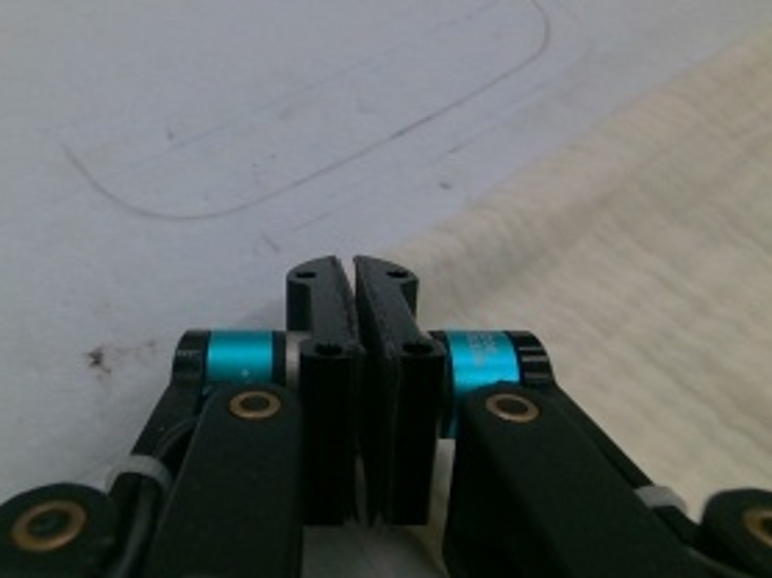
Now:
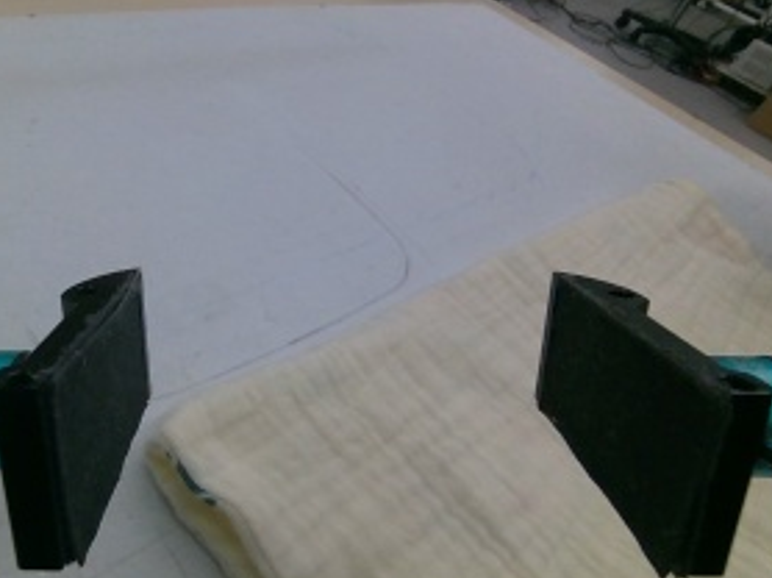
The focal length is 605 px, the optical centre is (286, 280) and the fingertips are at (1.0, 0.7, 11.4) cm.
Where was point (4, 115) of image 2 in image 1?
out of view
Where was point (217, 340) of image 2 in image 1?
[299, 140]
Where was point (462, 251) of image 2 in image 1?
[626, 6]
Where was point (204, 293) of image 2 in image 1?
[276, 85]
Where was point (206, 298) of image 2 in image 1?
[280, 92]
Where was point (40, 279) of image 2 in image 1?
[73, 86]
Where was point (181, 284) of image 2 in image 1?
[247, 78]
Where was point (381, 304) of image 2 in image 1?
[515, 80]
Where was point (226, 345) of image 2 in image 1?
[310, 146]
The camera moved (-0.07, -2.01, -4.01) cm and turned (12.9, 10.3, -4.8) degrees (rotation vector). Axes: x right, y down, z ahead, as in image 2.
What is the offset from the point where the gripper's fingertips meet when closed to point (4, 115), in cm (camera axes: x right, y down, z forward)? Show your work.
Match in image 1: out of view, so can't triangulate
Estimated depth: about 24.0 cm
Right of the camera = (x - centre x) * depth / focal length = (4 - 286) * 24.0 / 605 = -11.2 cm
Down from the camera = (y - centre y) * depth / focal length = (115 - 280) * 24.0 / 605 = -6.5 cm
From the fingertips = (right, down, depth) - fingertips = (-11.2, -6.5, 24.0) - (1.0, 0.7, 11.4) = (-12.2, -7.2, 12.6) cm
Between the fingers? no
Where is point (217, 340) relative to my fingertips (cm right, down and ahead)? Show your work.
Match in image 1: (299, 140)
Lens distortion: small
Without the rotation = (299, 140) rotated by (-12.9, -10.3, 4.8) degrees = (196, 275)
Disparity in y = 275 - 340 = -65 px
Pixels from centre = 275 - 280 = -5 px
Depth = (focal length * move down - pixels from centre * move ahead) / disparity = (605 * (-2.01) - (-5) * (-4.01)) / (-65) = (-1216.05 - 20.05) / (-65) = -1236.1 / (-65) = 19.0 cm
Right of the camera = (x - centre x) * depth / focal length = (217 - 286) * 19.0 / 605 = -2.2 cm
Down from the camera = (y - centre y) * depth / focal length = (340 - 280) * 19.0 / 605 = 1.9 cm
From the fingertips = (right, down, depth) - fingertips = (-2.2, 1.9, 19.0) - (1.0, 0.7, 11.4) = (-3.2, 1.2, 7.6) cm
Between the fingers? no
